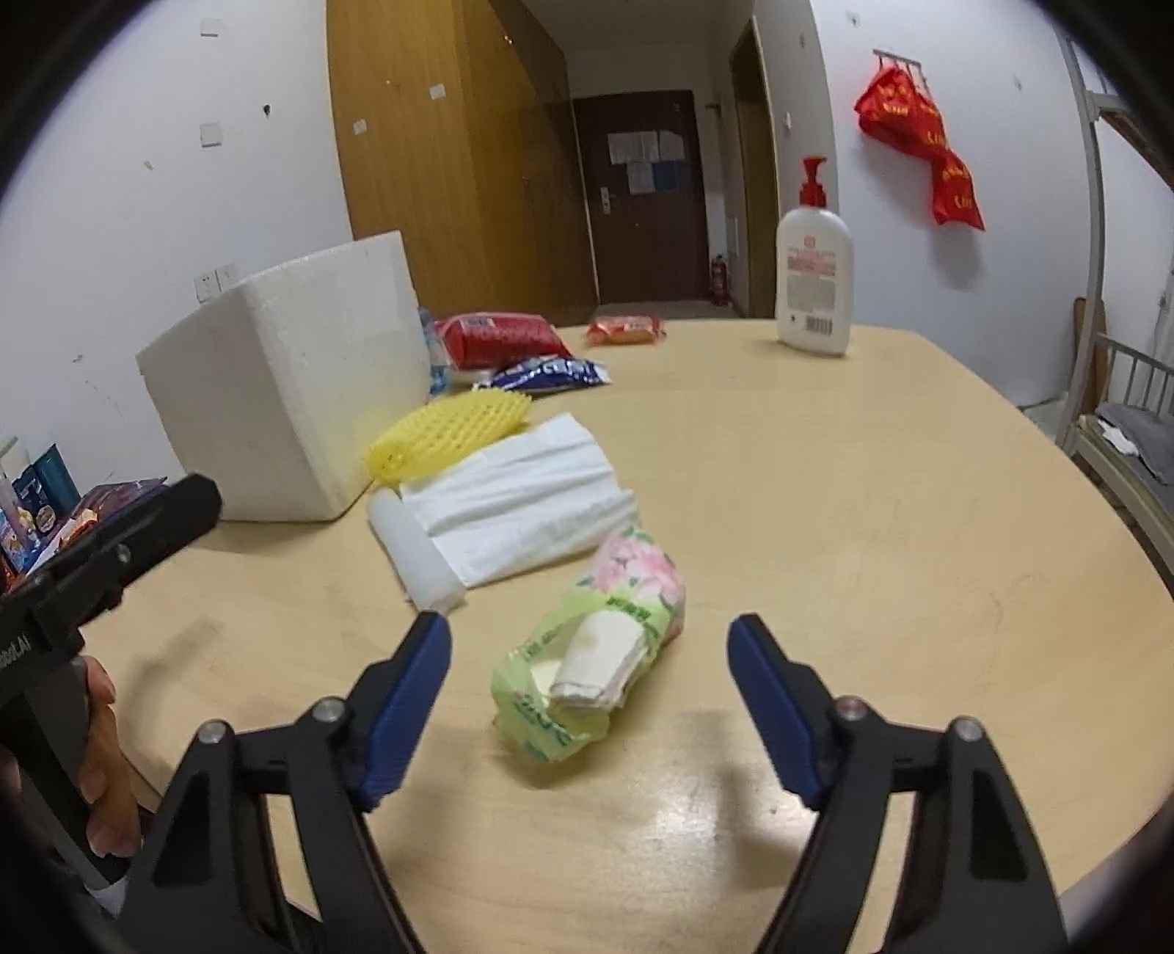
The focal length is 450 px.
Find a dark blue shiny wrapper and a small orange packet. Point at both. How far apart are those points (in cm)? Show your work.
Dark blue shiny wrapper: at (551, 375), depth ≈ 36.4 cm
Small orange packet: at (624, 331), depth ≈ 44.9 cm
Difference across the image ≈ 10.1 cm
Depth difference = 44.9 - 36.4 = 8.5 cm
Straight-line distance = sqrt(difference across the image^2 + depth difference^2) = sqrt(10.1^2 + 8.5^2) = 13.2 cm
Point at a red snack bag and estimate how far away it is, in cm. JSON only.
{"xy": [500, 338], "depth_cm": 39.0}
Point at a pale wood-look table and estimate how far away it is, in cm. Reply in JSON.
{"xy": [844, 514], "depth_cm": 20.5}
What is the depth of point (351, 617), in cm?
19.0
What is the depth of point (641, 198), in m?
3.289
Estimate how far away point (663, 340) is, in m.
0.456
